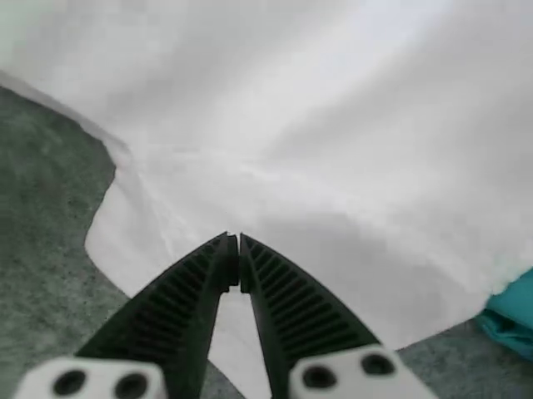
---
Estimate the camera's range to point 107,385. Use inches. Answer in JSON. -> {"answer_in": 2.7}
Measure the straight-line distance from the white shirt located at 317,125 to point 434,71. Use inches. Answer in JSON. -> {"answer_in": 1.7}
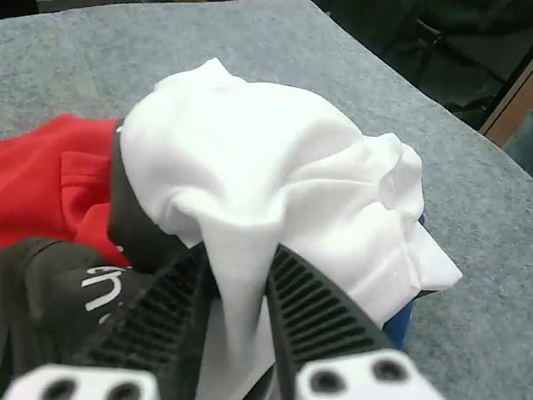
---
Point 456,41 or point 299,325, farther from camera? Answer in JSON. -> {"answer": "point 456,41"}
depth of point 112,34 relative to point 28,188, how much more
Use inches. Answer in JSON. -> {"answer_in": 7.3}
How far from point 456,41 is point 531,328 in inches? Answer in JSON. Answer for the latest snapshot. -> {"answer_in": 56.8}
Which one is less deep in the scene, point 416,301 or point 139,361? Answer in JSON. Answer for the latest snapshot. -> {"answer": "point 139,361"}
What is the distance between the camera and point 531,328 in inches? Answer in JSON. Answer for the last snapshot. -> {"answer_in": 10.4}
